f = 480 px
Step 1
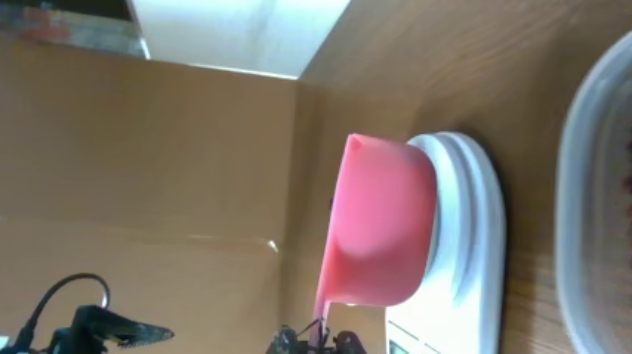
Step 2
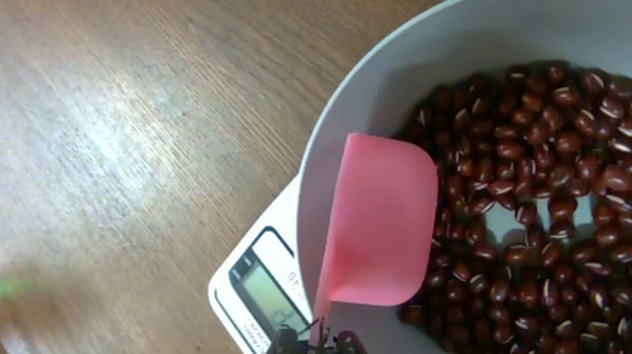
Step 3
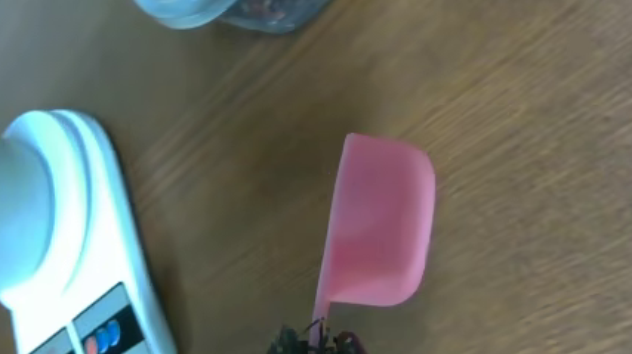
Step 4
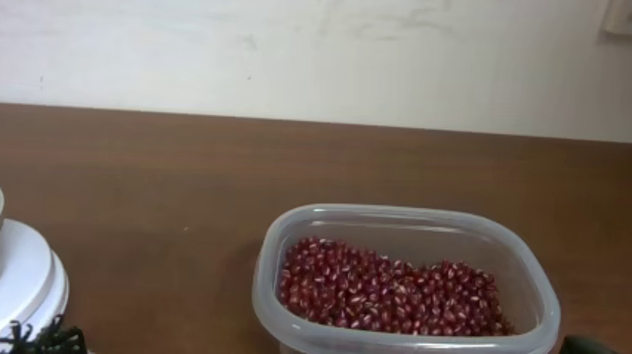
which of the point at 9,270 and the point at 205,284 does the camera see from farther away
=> the point at 205,284
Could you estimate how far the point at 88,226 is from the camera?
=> 410 millimeters
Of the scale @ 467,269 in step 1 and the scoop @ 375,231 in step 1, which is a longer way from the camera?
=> the scale
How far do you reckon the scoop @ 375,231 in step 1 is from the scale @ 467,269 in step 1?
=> 215 millimeters
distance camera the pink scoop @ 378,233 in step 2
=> 120 millimeters
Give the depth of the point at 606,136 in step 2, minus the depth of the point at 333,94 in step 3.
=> -108 millimeters
